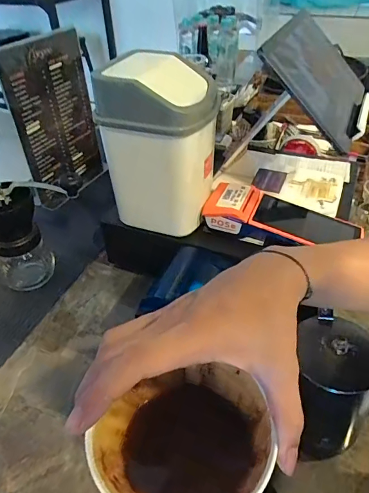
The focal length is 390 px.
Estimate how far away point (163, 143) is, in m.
0.467
